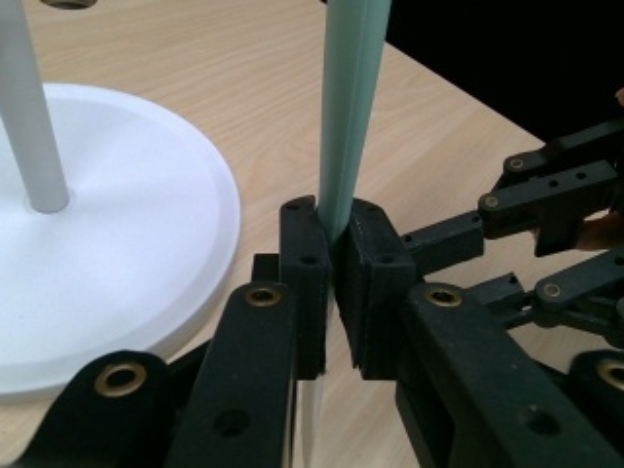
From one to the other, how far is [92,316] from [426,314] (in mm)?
176

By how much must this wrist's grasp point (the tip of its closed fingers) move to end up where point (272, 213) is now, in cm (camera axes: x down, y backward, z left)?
(-1.5, -16.4, 3.3)

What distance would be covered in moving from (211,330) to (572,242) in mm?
174

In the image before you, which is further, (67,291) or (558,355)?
(558,355)

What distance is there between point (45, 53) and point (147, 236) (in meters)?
0.201

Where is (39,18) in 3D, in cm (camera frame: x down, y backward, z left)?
(-17.9, -34.2, 22.6)

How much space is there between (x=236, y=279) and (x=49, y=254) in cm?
9.6

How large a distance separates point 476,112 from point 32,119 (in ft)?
1.266

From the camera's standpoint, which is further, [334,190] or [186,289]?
[186,289]

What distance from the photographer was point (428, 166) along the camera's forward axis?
35.1cm

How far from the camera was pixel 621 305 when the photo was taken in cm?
13.7

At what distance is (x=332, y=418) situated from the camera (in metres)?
0.206

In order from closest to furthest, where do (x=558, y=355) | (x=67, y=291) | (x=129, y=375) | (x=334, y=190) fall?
(x=129, y=375) → (x=334, y=190) → (x=67, y=291) → (x=558, y=355)

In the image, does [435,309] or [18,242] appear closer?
[435,309]

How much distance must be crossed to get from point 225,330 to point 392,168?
290 millimetres

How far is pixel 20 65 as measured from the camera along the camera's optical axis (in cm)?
16.3

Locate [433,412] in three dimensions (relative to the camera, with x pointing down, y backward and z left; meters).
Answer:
(0.031, -0.074, -0.021)

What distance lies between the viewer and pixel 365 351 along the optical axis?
0.087m

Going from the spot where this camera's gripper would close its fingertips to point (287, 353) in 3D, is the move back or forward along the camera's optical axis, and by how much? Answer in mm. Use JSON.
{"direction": "back", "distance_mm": 50}

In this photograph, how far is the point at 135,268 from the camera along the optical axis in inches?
8.51

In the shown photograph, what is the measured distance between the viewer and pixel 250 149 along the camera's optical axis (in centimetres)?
30.9

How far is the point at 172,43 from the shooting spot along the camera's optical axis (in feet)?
1.207

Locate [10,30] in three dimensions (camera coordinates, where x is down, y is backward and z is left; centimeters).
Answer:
(-7.6, -15.3, 11.2)

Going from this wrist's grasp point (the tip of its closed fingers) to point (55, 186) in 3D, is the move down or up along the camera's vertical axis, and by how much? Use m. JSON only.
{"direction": "up", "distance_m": 0.027}

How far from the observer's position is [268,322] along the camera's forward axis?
0.068m

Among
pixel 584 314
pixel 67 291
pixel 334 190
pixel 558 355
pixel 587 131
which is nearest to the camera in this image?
pixel 334 190

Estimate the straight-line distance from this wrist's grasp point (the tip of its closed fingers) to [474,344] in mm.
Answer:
53
